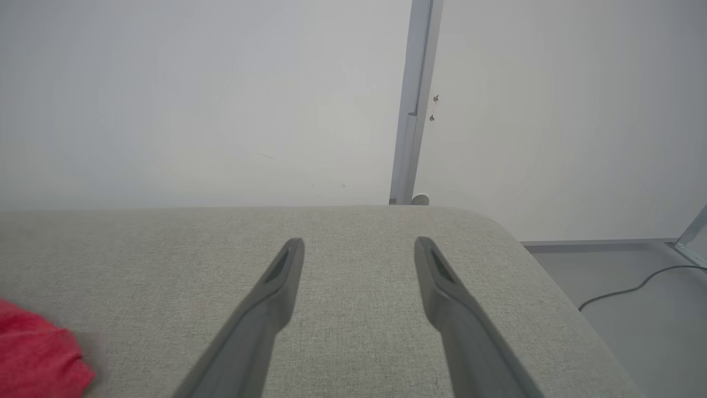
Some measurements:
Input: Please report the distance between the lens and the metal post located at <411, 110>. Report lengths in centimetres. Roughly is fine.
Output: 58 cm
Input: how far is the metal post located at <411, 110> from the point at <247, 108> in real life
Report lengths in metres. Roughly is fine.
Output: 0.33 m
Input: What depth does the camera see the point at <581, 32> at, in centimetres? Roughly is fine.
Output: 52 cm
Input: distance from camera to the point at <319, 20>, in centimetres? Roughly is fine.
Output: 42 cm
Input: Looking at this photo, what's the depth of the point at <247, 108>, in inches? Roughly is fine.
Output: 19 in
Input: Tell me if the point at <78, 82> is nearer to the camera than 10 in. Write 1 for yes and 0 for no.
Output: 0
